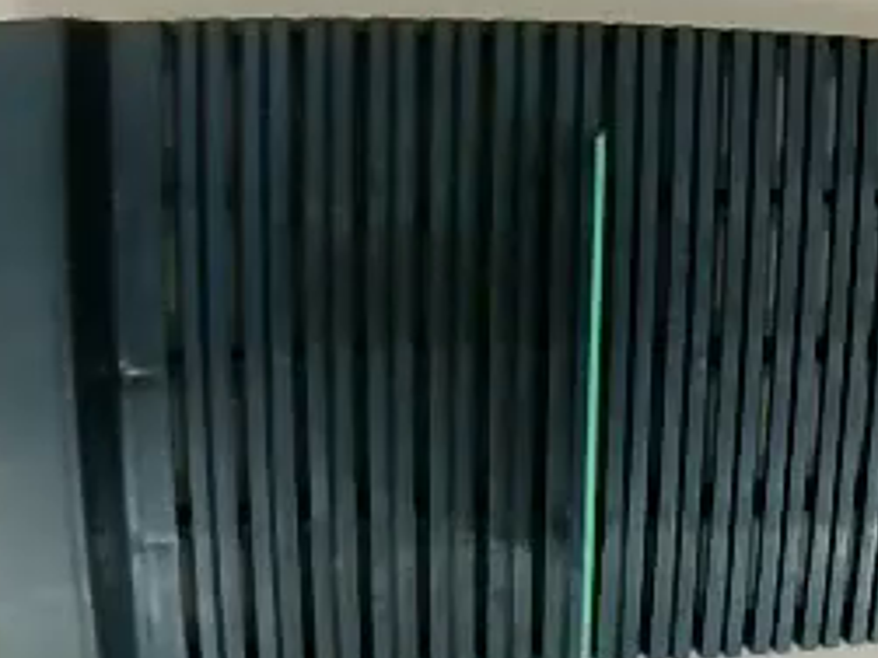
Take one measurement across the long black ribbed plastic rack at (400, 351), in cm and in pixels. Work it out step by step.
True size ~ 17.7 cm
Opposite edges: (712, 33), (721, 653)
Size in pixels = sqrt((721 - 712)**2 + (653 - 33)**2) = 620 px
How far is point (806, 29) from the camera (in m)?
0.344
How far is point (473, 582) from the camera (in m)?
0.336
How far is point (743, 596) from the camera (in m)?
0.355
